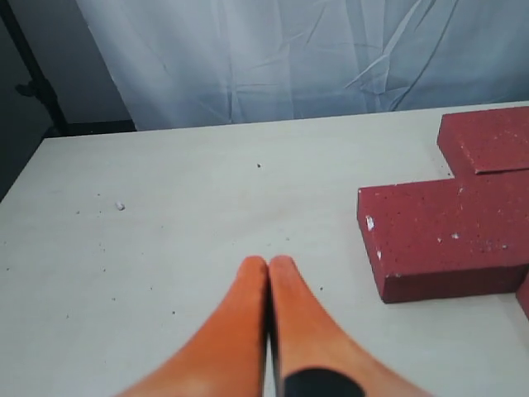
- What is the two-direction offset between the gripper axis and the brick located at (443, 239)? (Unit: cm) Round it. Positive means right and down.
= [+17, +12]
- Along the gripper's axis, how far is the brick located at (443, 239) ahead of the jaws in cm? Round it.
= 25
